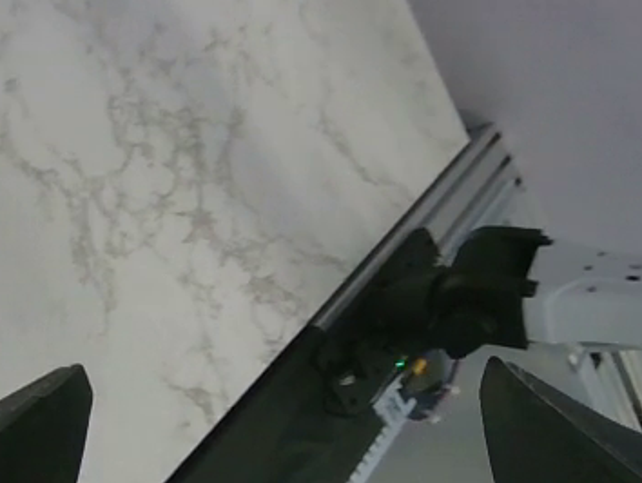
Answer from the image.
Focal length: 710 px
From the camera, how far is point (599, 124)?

About 0.768 meters

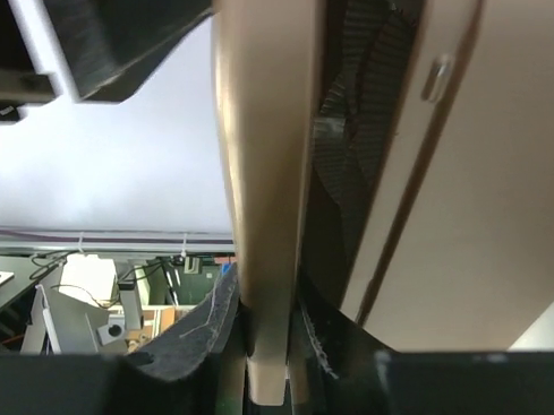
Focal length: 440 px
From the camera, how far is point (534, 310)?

About 0.132 meters

